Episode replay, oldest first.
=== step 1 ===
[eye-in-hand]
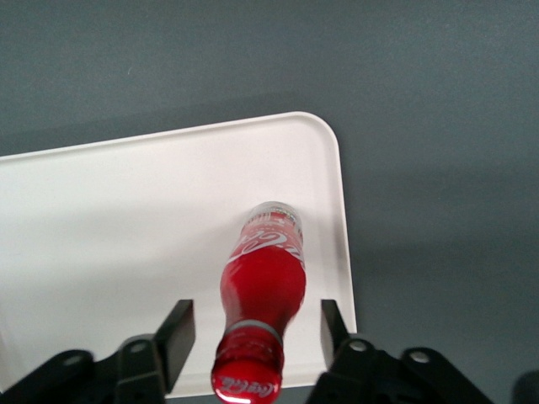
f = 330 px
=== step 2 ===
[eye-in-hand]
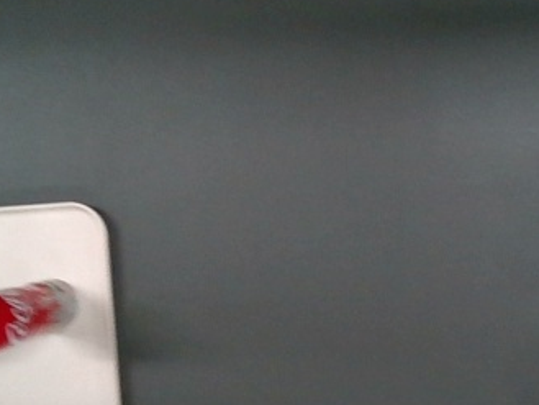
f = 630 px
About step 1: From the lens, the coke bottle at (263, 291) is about 14.4 cm away.
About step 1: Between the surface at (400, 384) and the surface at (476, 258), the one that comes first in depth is the surface at (400, 384).
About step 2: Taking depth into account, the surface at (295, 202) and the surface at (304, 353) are 14.6 cm apart.
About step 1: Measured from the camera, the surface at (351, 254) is 30.1 cm away.
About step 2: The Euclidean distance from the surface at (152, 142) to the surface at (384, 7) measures 25.9 cm.
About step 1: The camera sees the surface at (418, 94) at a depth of 27.0 cm.
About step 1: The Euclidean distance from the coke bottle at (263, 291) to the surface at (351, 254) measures 17.6 cm.
